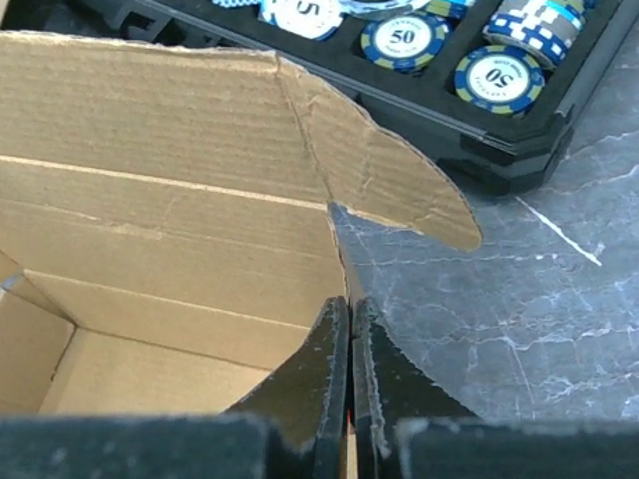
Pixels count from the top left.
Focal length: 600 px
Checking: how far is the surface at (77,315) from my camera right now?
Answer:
~29 centimeters
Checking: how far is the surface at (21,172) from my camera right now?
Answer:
~18 centimeters
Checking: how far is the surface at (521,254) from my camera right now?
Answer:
~28 centimeters
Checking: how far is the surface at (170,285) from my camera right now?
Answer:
~22 centimeters
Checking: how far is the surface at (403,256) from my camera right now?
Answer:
~30 centimeters
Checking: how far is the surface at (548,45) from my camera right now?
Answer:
~26 centimeters
